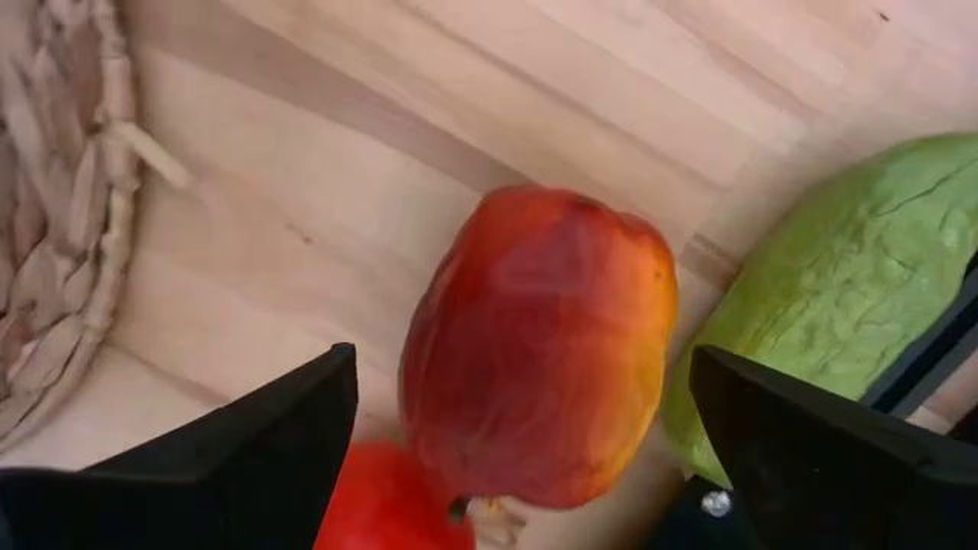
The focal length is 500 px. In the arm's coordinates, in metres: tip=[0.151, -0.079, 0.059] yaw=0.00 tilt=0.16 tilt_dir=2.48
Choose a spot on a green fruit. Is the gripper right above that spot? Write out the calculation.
Green fruit: pixel (847, 283)
Going straight down, the gripper lands at: (533, 356)
Gap right in the picture ≈ 0.083 m
Gap up in the picture ≈ 0.012 m
Picture right, in the arm's axes = (cos(yaw), sin(yaw)) = (cos(0.00), sin(0.00)) = (1.000, 0.000)
Picture up, in the arm's axes = (-sin(yaw), cos(yaw)) = (0.000, 1.000)
Move = gap right * picture right + gap up * picture up = 0.083 * (1.000, 0.000) + 0.012 * (0.000, 1.000) = (0.083, 0.012) m
Goal = tip + move = (0.151, -0.079) + (0.083, 0.012) = (0.234, -0.067) m
Length of the move = sqrt(0.083^2 + 0.012^2) = 0.084 m
Lined up (within 0.02 m)? 0.084 >= 0.02, so no
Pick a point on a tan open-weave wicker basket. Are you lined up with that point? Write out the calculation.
Tan open-weave wicker basket: pixel (69, 182)
Going straight down, the gripper lands at: (533, 356)
Gap right in the picture ≈ -0.160 m
Gap up in the picture ≈ 0.034 m
Picture right, in the arm's axes = (cos(yaw), sin(yaw)) = (cos(0.00), sin(0.00)) = (1.000, 0.000)
Picture up, in the arm's axes = (-sin(yaw), cos(yaw)) = (0.000, 1.000)
Move = gap right * picture right + gap up * picture up = -0.160 * (1.000, 0.000) + 0.034 * (0.000, 1.000) = (-0.160, 0.034) m
Goal = tip + move = (0.151, -0.079) + (-0.160, 0.034) = (-0.009, -0.045) m
Length of the move = sqrt((-0.160)^2 + 0.034^2) = 0.164 m
Lined up (within 0.02 m)? 0.164 >= 0.02, so no
